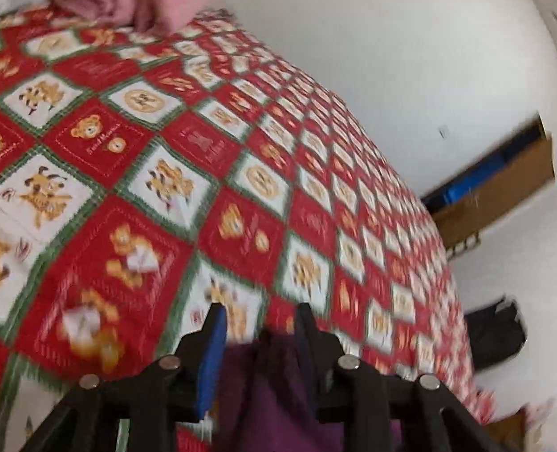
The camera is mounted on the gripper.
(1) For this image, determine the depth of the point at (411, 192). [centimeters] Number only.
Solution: 137.7
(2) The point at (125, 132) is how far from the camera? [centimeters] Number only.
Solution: 24.6
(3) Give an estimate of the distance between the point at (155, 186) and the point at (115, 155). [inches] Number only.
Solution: 2.1
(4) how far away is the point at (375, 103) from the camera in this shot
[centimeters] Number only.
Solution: 179.2
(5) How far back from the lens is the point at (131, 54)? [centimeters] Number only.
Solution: 30.9
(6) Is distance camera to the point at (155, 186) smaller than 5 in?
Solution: no
